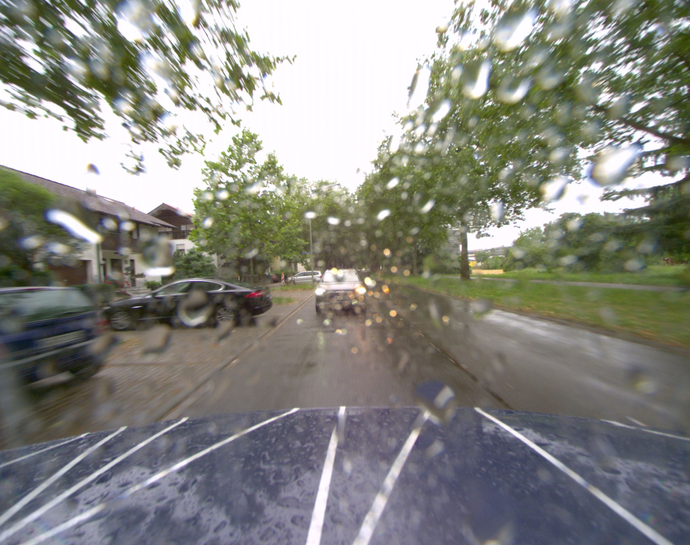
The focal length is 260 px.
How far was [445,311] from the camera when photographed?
10092 mm

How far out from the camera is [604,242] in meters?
26.2

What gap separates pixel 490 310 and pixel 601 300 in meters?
3.71

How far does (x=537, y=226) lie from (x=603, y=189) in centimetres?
8233

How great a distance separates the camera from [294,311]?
11.0m

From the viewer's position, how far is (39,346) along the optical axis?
3.09m

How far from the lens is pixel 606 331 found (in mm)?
5936

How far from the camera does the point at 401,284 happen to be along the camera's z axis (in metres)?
26.7

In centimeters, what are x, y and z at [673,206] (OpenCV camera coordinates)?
(2055, -411, 1663)

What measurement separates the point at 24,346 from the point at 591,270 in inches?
1608

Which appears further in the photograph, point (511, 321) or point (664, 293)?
point (664, 293)

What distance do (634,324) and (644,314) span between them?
1390 millimetres

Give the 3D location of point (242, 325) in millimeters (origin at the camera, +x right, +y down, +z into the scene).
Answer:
(-3244, 1691, 8242)

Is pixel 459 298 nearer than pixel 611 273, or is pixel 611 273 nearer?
pixel 459 298

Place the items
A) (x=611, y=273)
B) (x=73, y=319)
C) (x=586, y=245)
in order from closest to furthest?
(x=73, y=319) → (x=611, y=273) → (x=586, y=245)

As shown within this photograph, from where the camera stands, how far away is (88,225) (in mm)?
11415

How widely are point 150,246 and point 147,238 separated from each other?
0.69 metres

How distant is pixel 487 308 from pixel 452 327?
3925 mm

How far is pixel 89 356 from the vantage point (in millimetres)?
3593

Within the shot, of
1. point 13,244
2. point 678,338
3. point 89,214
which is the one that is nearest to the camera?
point 678,338

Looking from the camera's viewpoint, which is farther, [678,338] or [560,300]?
[560,300]

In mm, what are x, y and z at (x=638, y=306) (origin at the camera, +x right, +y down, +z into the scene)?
(8813, 1015, 7947)

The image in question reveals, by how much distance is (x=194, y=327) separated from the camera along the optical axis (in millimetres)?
8409
